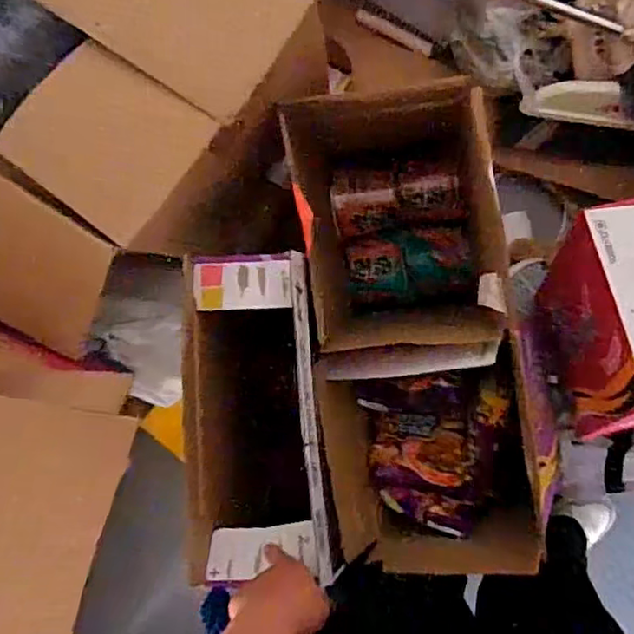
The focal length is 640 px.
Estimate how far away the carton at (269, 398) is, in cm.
69.6
